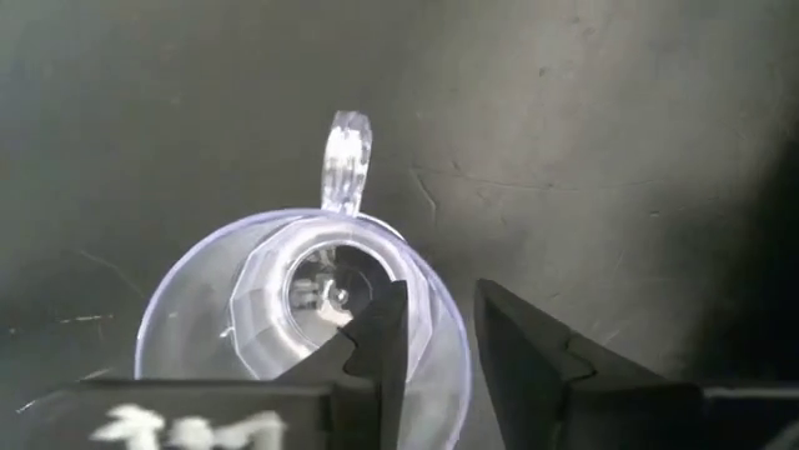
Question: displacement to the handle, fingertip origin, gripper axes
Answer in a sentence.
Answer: The gripper-frame move from the fingertips to the handle is 3.4 centimetres to the left, 2.3 centimetres up and 7.4 centimetres forward.

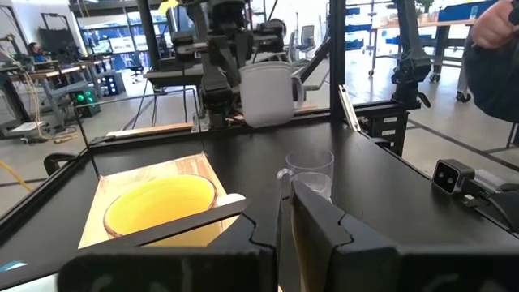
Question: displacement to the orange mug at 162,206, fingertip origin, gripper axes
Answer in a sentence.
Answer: The gripper-frame move from the fingertips to the orange mug at 162,206 is 10.4 centimetres to the left, 8.0 centimetres down and 11.7 centimetres forward.

